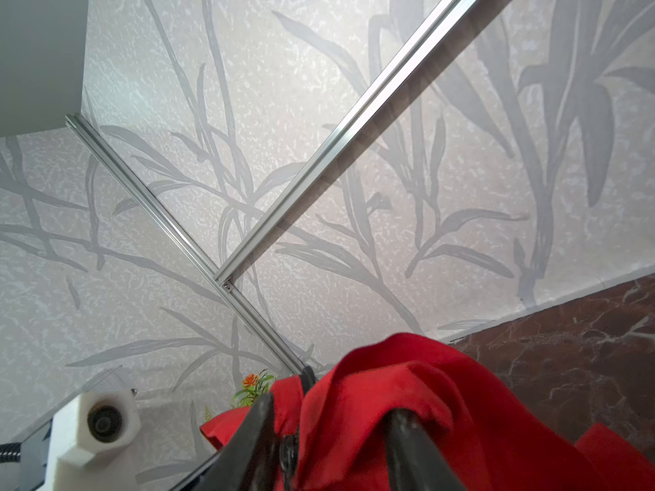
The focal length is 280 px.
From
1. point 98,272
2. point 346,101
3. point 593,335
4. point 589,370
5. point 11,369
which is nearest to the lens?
point 589,370

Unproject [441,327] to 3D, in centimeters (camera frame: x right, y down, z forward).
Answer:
(22.8, 15.3, 55.1)

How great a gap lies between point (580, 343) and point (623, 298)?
0.075m

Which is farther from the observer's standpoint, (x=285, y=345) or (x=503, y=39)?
(x=285, y=345)

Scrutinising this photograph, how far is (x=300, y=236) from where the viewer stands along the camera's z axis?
0.608m

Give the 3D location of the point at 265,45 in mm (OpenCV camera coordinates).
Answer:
(-103, -311, 460)

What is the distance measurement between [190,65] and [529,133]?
588 mm

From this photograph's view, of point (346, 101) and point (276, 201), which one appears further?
point (276, 201)

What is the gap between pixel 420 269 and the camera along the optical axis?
519 millimetres

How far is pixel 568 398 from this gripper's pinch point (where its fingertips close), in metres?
0.347

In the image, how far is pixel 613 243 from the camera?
37.4cm

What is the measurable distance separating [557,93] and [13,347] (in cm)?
93.1

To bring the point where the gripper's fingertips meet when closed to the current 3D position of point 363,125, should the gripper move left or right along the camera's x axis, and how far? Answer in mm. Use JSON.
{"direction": "right", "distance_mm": 54}

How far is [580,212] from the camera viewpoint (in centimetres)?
37.7

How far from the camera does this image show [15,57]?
1.813 ft

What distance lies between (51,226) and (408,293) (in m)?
0.791

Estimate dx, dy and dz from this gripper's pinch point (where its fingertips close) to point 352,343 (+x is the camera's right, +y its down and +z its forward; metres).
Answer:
(0.062, 0.176, 0.590)

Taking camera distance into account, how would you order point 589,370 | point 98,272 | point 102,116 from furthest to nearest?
1. point 102,116
2. point 98,272
3. point 589,370

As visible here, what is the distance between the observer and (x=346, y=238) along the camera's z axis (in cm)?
55.9

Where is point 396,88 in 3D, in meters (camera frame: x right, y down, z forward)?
(0.092, -0.196, 0.370)

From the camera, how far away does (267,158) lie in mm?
555

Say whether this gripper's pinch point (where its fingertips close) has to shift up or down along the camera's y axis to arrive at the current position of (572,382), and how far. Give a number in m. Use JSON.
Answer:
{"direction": "down", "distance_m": 0.092}

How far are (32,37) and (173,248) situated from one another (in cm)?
47.8

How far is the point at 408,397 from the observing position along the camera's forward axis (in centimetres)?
8.4

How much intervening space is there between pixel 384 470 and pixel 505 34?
0.437 m

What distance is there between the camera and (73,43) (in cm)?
60.4

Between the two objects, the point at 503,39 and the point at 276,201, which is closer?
the point at 503,39
